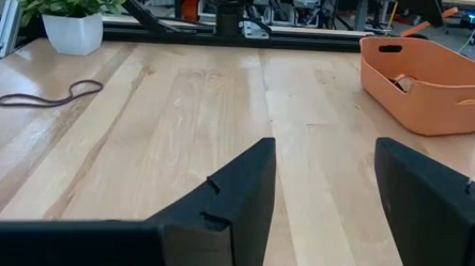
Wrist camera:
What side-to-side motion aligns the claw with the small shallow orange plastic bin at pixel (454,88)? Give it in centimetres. 18.5cm right
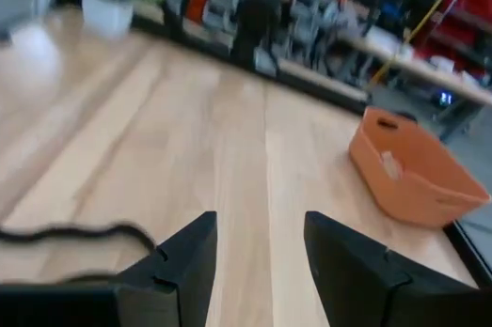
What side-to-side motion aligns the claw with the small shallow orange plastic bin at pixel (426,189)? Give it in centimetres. 24.2cm right
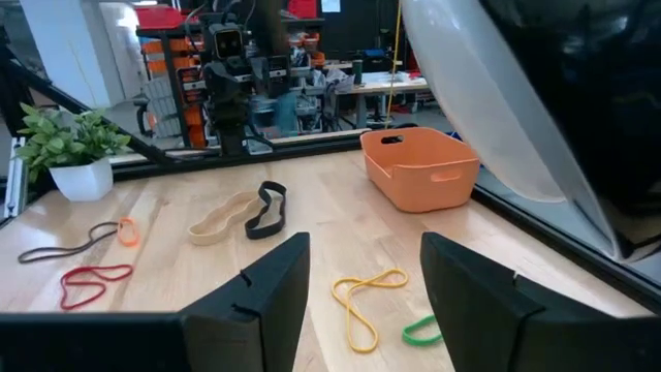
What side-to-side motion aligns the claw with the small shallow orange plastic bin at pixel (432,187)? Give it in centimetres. 12.7cm right
